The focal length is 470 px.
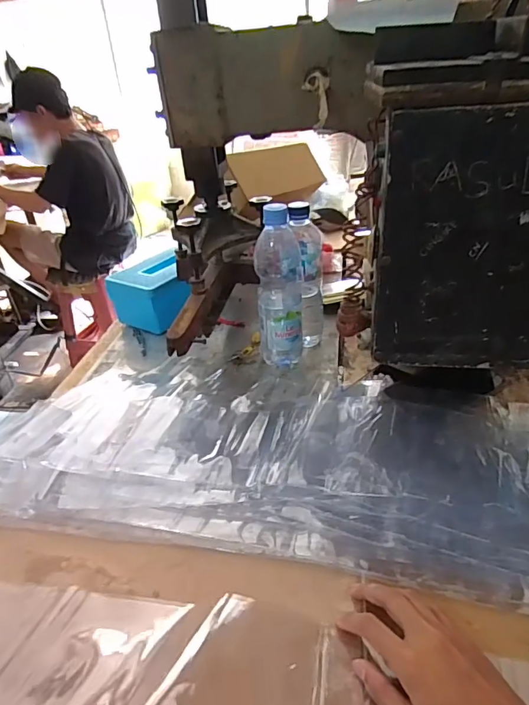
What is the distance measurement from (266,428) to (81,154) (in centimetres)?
165.8

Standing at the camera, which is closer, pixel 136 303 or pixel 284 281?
pixel 284 281

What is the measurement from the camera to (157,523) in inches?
18.81

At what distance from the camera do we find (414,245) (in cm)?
43.8

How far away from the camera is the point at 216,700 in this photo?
345 mm

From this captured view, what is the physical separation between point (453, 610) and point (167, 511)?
0.283 metres

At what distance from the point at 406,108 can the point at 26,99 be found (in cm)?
181.5

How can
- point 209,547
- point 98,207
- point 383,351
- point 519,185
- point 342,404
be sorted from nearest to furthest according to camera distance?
1. point 519,185
2. point 209,547
3. point 383,351
4. point 342,404
5. point 98,207

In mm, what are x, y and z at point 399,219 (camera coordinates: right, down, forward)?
(124, -122, 426)

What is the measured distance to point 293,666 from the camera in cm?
36.6

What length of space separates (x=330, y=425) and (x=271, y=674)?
265mm

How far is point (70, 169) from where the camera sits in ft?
5.996

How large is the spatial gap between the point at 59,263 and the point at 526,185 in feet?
6.538

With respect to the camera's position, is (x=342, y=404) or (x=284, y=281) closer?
(x=342, y=404)

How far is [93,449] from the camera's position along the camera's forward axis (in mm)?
567

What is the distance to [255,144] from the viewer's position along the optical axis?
5.228 ft

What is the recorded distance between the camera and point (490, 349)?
0.483m

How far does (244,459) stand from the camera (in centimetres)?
53.7

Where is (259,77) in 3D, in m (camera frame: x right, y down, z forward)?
(-0.007, -0.361, 0.611)

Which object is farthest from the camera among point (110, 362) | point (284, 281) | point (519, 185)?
point (110, 362)

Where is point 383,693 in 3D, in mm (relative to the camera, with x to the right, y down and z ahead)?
(84, 240, 327)

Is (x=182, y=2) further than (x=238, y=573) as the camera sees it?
Yes

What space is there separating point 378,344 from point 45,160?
1761mm
